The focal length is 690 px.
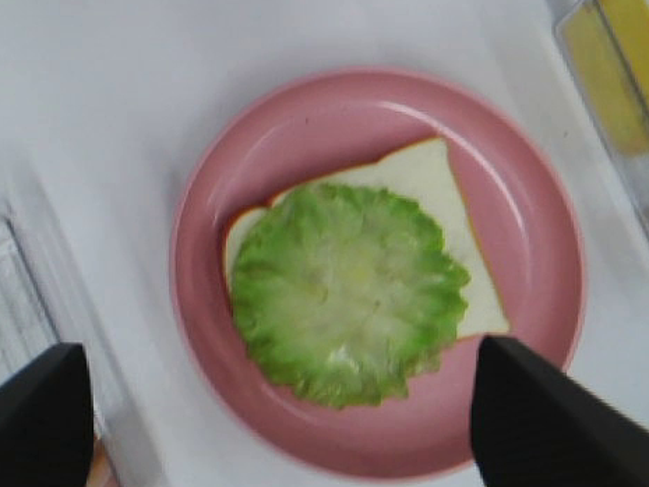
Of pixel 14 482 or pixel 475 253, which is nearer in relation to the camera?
pixel 14 482

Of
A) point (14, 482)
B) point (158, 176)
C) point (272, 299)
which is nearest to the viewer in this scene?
point (14, 482)

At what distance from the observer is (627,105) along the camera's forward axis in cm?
35.9

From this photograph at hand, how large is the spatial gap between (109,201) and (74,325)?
0.214 ft

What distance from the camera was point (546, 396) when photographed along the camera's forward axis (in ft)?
0.322

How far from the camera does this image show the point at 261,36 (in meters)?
0.368

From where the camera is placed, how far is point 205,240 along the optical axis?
34.7 cm

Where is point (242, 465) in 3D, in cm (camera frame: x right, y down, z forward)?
(-4.2, 11.2, 35.6)

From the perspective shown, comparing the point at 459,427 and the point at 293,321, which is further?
the point at 459,427

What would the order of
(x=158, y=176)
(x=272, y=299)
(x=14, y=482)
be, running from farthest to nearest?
(x=158, y=176)
(x=272, y=299)
(x=14, y=482)

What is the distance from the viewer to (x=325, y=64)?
14.72 inches

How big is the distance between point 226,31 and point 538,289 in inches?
8.46

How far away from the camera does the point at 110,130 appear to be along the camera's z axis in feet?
1.155

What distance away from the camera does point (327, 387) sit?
34.0 cm

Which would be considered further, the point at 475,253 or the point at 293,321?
the point at 475,253

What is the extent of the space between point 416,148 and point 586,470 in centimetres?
28.0

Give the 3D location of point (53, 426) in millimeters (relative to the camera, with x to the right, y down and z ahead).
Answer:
(-39, 27, 100)

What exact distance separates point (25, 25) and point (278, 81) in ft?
0.443

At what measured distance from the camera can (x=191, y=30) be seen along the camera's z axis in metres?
0.362

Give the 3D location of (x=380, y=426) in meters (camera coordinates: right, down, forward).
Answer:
(0.028, 0.093, 0.360)

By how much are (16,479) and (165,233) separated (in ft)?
0.892

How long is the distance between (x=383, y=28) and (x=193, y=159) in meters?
0.129

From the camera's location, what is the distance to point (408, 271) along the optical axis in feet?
1.133
